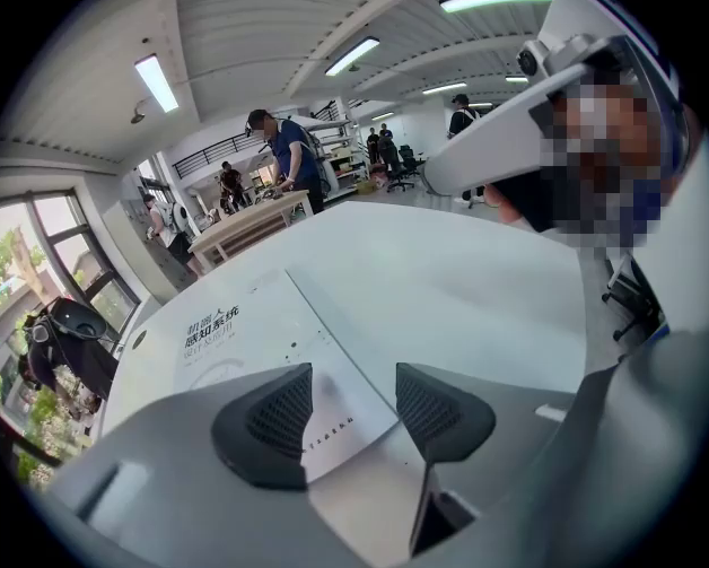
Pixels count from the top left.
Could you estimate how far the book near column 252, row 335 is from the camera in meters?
0.166
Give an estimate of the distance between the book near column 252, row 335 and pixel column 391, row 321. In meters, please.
0.150
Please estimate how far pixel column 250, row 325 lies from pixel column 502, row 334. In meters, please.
0.260
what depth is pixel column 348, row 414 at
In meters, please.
0.098
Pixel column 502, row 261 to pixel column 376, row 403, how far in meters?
0.226
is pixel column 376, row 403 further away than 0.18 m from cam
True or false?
False
